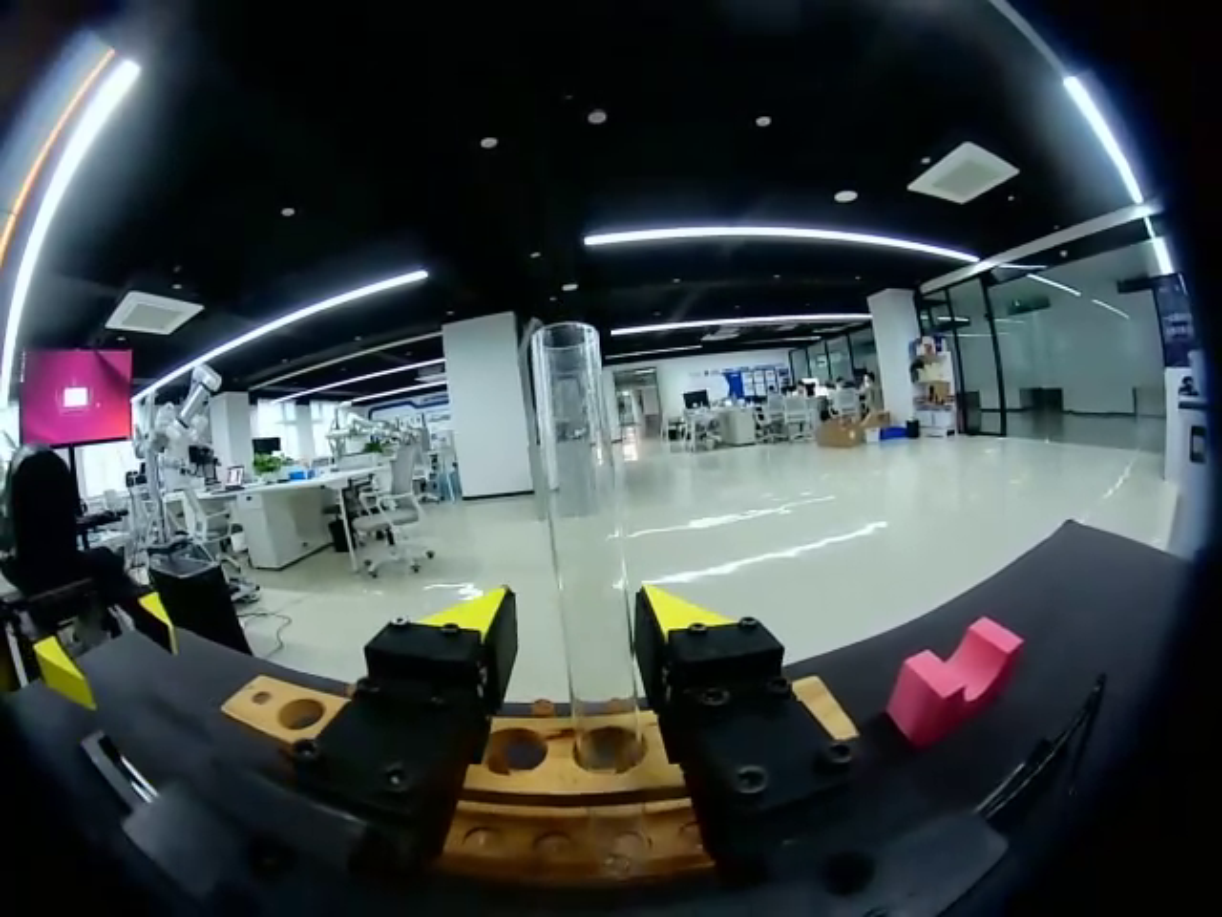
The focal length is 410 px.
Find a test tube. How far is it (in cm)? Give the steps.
Position in the image: (581, 535)
Edges: (553, 551), (621, 543)
Size in the image = √((621 − 553)² + (551 − 543)²) = 68 px
True size ≈ 1.7 cm
Distance = focal length × true size ÷ size in the image = 410 × 1.7 ÷ 68 = 10.2 cm
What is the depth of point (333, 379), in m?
5.249
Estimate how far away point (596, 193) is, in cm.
279.2
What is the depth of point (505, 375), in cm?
493.0
